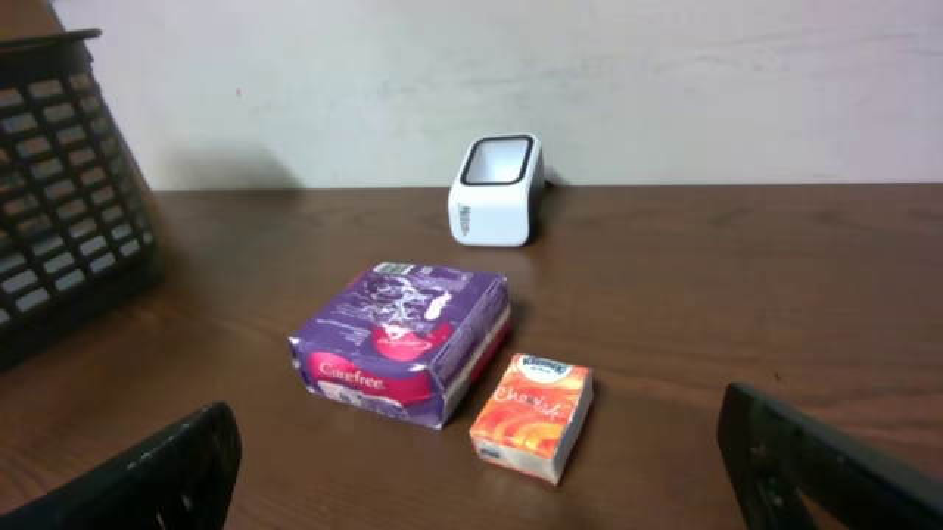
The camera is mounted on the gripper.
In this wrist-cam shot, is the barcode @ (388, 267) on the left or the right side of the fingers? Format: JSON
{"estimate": "left"}

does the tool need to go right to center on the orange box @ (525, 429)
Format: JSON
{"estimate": true}

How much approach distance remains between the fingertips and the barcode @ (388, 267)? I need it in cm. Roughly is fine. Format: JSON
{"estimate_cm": 29}

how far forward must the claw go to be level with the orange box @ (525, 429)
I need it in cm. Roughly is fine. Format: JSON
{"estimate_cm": 14}

